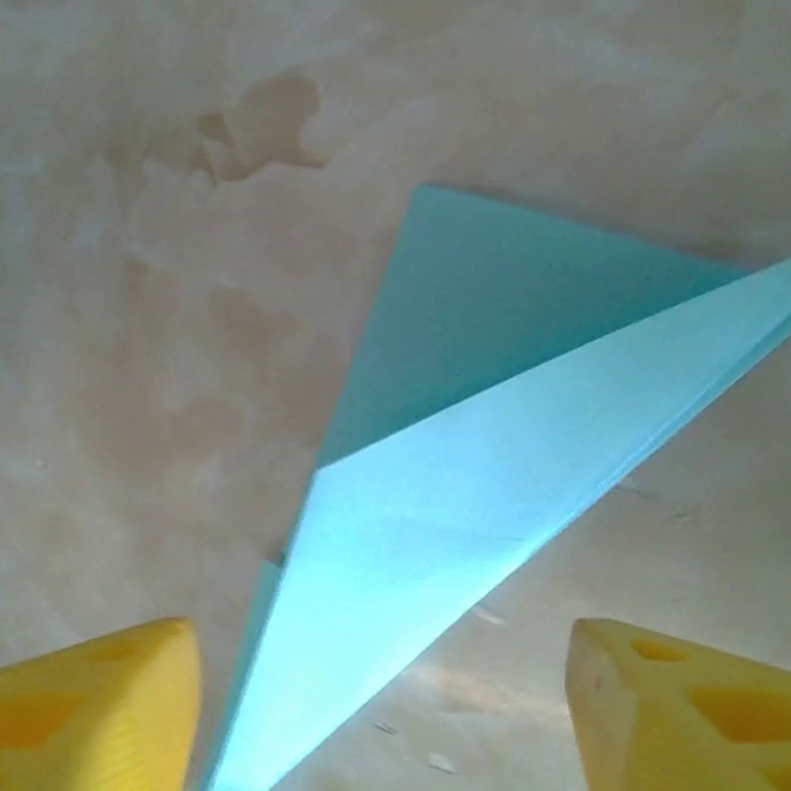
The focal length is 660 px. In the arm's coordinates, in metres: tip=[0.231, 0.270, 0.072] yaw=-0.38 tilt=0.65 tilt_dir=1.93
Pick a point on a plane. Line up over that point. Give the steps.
Plane: at (515, 472)
Going straight down, the gripper lands at: (504, 567)
Error right in the image ≈ 0.004 m
Error up in the image ≈ 0.021 m
Image right, in the arm's axes = (cos(yaw), sin(yaw)) = (cos(-0.38), sin(-0.38)) = (0.929, -0.371)
Image up, in the arm's axes = (-sin(yaw), cos(yaw)) = (0.371, 0.929)
Move = error right * image right + error up * image up = 0.004 * (0.929, -0.371) + 0.021 * (0.371, 0.929) = (0.012, 0.018) m
Goal = tip + move = (0.231, 0.270) + (0.012, 0.018) = (0.243, 0.288) m
Length of the move = sqrt(0.012^2 + 0.018^2) = 0.022 m
Lined up to begin with (within 0.02 m)? 0.022 >= 0.02, so no
